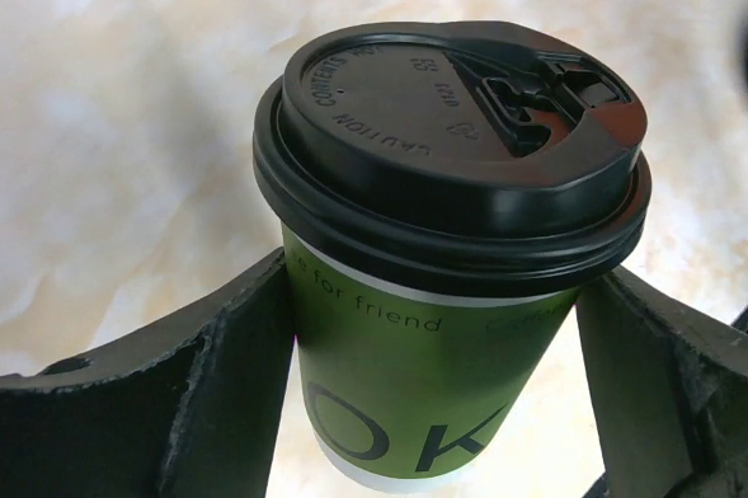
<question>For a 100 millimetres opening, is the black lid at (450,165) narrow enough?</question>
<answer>yes</answer>
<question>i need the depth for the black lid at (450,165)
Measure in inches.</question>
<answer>The depth of the black lid at (450,165) is 3.5 inches.</answer>
